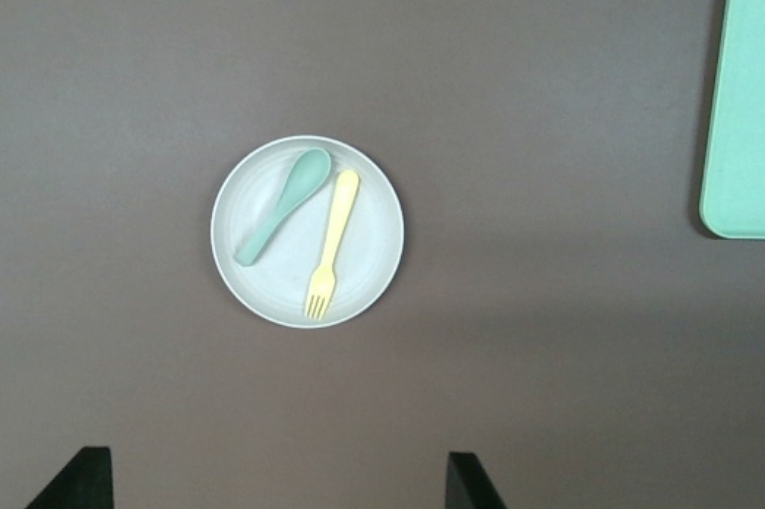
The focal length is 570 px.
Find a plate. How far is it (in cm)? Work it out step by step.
Position in the image: (271, 285)
Edges: (307, 136), (307, 328)
Apparent size = 328 − 136 = 192 px
Real size ≈ 20.1 cm
Depth = focal length × real size ÷ apparent size = 570 × 20.1 ÷ 192 = 59.7 cm
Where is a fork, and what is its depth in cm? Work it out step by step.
Position in the image: (322, 281)
Edges: (313, 318), (352, 171)
Apparent size = √((352 − 313)² + (318 − 171)²) = 152 px
Real size ≈ 16.0 cm
Depth = focal length × real size ÷ apparent size = 570 × 16.0 ÷ 152 = 60.0 cm
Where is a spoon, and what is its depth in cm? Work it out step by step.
Position in the image: (309, 171)
Edges: (247, 265), (324, 150)
Apparent size = √((324 − 247)² + (265 − 150)²) = 138 px
Real size ≈ 14.5 cm
Depth = focal length × real size ÷ apparent size = 570 × 14.5 ÷ 138 = 59.9 cm
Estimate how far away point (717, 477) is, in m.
0.629
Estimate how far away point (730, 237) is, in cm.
58.7
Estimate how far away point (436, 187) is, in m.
0.594
